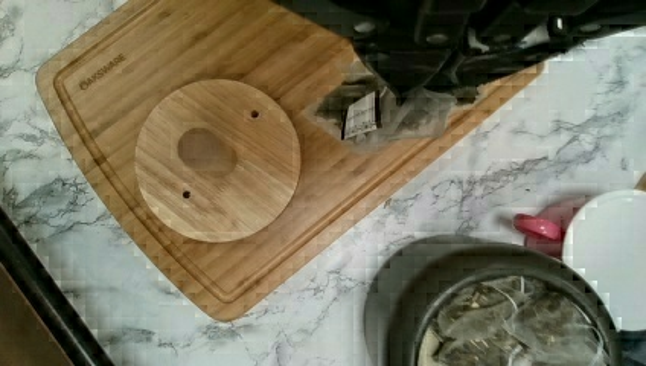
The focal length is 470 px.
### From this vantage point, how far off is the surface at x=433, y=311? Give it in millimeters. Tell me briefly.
303 millimeters, roughly.

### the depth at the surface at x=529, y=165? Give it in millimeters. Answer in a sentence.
The depth is 464 millimeters.

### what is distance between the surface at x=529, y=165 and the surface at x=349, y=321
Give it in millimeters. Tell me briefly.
Just about 232 millimeters.

